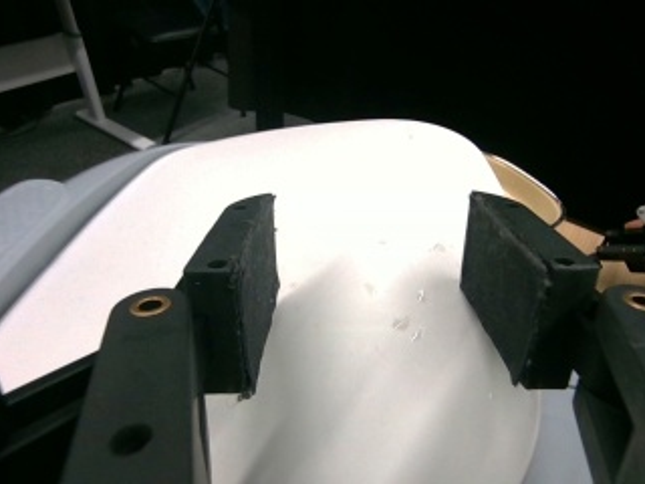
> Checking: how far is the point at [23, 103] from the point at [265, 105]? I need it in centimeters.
around 112.7cm
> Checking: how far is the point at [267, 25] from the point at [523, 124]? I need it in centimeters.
around 91.7cm
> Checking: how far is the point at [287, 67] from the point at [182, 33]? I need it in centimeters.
around 49.1cm
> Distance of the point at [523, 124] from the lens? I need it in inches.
around 43.4in
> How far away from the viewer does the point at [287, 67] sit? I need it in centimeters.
around 165.0cm
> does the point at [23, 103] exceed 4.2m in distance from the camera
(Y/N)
N
